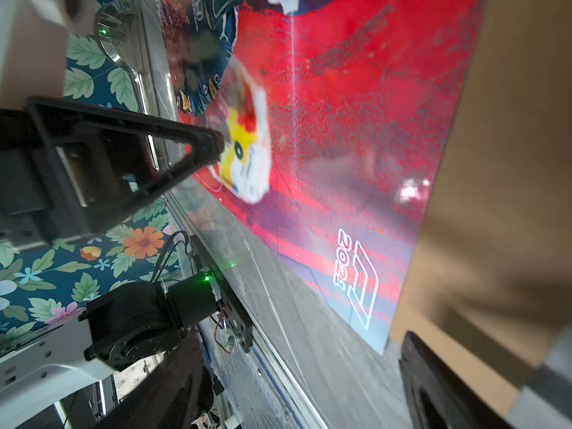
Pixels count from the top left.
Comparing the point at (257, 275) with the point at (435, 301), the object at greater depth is the point at (257, 275).
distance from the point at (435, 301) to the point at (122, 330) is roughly 32.3 cm
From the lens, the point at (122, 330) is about 28.7 cm away.
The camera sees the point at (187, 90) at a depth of 25.0 cm.
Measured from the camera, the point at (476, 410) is 6.0 cm away.
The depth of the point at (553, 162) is 5.6 cm.
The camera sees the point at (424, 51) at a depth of 7.2 cm.
